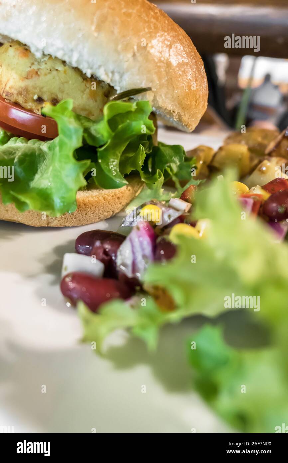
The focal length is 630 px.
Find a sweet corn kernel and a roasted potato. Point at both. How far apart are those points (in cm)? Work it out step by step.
Sweet corn kernel: pixel (182, 231), depth ≈ 15.7 cm
Roasted potato: pixel (253, 139), depth ≈ 26.7 cm
Difference across the image ≈ 5.4 cm
Depth difference = 26.7 − 15.7 = 11.0 cm
Distance = √(difference across the image² + depth difference²) = √(5.4² + 11.0²) = 12.3 cm
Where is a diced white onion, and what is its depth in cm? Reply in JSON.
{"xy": [81, 264], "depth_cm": 16.4}
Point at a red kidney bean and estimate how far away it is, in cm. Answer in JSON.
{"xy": [92, 289], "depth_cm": 15.3}
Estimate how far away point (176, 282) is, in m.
0.13
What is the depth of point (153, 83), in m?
0.19
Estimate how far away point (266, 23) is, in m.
0.34
